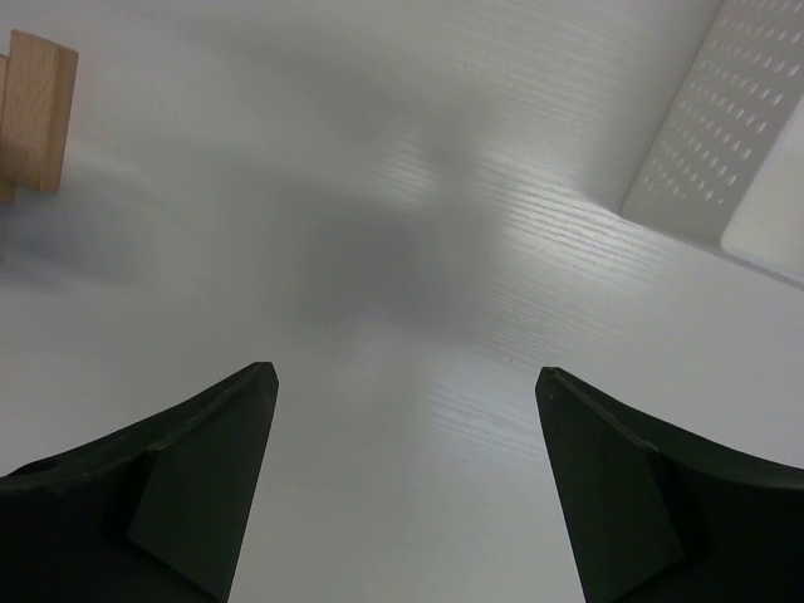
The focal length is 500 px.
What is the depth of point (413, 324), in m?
0.28
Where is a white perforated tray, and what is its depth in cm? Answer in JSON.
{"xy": [729, 138], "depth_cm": 17.9}
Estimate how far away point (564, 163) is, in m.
0.25
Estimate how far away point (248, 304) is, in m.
0.28
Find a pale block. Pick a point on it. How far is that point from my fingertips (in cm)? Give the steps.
Where the fingertips would meet: pixel (402, 379), depth ≈ 14.9 cm
Pale block: pixel (32, 113), depth ≈ 25.0 cm
Ahead = object depth - fingertip depth = 25.0 - 14.9 = 10.1 cm
Right of the fingertips ≈ -19.1 cm
Down from the fingertips ≈ -12.1 cm
Straight-line distance = √(ahead² + right² + down²) = √(10.1² + (-19.1)² + (-12.1)²) = 24.8 cm
